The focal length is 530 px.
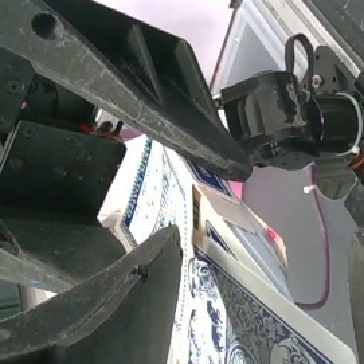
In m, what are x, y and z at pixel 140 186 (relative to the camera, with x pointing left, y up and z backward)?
(0.016, -0.002, -0.220)

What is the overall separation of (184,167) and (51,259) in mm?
70

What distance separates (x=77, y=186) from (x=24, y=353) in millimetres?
182

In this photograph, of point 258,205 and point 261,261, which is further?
point 258,205

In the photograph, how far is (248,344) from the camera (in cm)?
13.4

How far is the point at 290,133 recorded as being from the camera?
1.479 feet

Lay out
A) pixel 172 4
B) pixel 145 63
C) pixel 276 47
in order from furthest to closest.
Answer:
pixel 172 4 → pixel 276 47 → pixel 145 63

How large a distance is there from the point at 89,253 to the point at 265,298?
0.11 m

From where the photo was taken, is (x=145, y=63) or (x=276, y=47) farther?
(x=276, y=47)

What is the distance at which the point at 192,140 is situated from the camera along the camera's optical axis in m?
0.17

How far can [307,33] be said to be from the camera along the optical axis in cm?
60.5

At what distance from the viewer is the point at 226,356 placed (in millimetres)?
146

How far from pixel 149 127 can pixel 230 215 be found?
4.7 centimetres

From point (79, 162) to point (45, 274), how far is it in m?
0.06

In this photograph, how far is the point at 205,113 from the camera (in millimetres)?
200

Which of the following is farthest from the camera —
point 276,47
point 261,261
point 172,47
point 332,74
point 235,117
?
point 276,47

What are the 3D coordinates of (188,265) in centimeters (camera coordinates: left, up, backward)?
(-0.3, -2.6, -16.5)

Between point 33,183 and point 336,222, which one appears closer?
point 33,183

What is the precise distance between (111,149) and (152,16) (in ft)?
1.79

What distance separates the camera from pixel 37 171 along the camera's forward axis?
0.761 feet

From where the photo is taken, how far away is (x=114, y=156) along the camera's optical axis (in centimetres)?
24.4

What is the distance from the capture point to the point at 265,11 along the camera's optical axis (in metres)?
0.69

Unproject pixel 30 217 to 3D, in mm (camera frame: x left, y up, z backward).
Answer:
(62, -14, -233)
